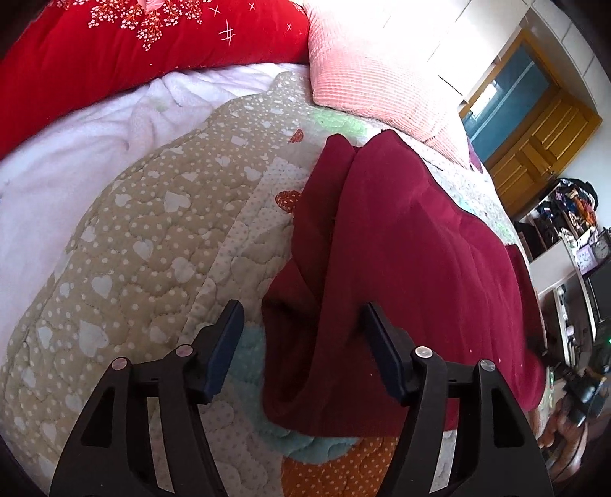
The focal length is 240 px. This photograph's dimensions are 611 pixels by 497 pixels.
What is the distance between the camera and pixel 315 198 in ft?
0.52

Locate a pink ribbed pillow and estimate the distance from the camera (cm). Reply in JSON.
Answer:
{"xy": [374, 65], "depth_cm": 26.6}

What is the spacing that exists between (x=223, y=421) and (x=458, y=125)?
22.64 inches

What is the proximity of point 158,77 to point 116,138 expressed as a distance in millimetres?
145

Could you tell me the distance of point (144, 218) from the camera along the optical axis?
11.5 centimetres

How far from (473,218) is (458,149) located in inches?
10.95

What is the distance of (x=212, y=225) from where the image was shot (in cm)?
13.7

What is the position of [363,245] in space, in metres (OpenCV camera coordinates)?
(0.035, -0.003, 0.133)

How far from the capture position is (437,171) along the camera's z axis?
339 millimetres

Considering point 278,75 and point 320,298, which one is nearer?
point 320,298

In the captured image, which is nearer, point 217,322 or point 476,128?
point 217,322

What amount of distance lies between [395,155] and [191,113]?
0.20m

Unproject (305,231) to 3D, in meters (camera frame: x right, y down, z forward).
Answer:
(0.002, -0.012, 0.145)

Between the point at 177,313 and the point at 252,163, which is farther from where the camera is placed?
the point at 252,163

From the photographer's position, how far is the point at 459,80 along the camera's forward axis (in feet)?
3.86

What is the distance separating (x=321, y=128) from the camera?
10.29 inches

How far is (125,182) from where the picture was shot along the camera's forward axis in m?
0.12

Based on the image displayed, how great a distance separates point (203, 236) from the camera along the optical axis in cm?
13.1

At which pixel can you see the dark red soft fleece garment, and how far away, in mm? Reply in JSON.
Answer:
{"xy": [412, 275], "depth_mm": 145}
